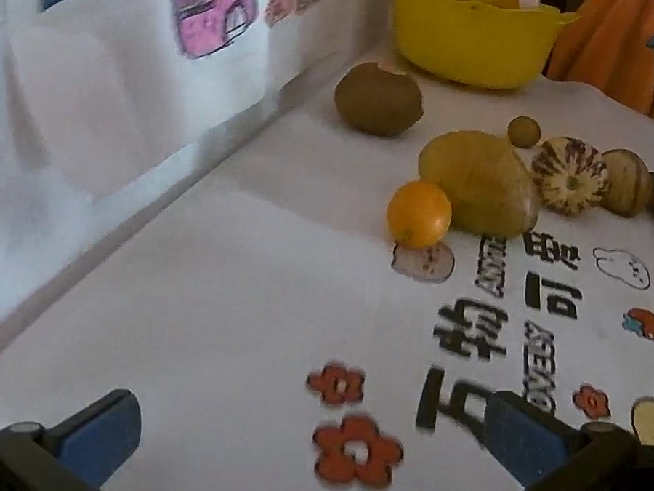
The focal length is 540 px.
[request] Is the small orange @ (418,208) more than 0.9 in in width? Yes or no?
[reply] yes
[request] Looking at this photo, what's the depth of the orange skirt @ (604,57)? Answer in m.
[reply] approx. 0.763 m
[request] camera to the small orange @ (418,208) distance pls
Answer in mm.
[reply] approx. 262 mm
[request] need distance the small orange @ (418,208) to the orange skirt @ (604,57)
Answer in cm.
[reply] approx. 74.0 cm
